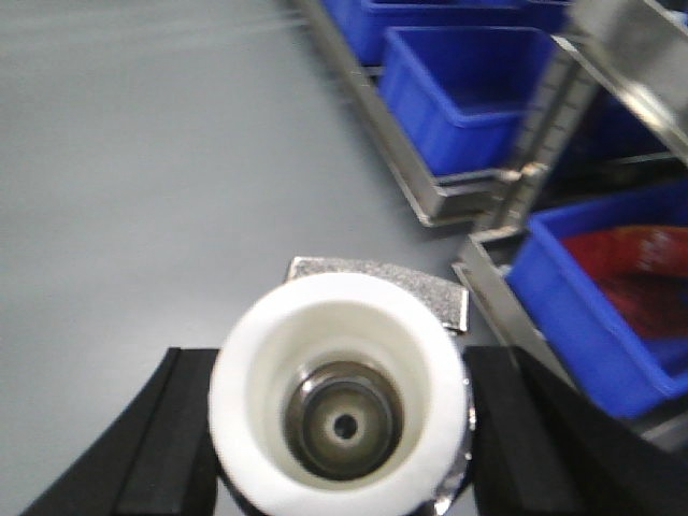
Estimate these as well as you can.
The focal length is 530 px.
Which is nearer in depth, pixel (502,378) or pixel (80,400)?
pixel (502,378)
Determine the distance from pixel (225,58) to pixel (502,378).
195.0cm
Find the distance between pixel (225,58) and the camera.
188.8cm
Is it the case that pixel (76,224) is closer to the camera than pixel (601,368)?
no
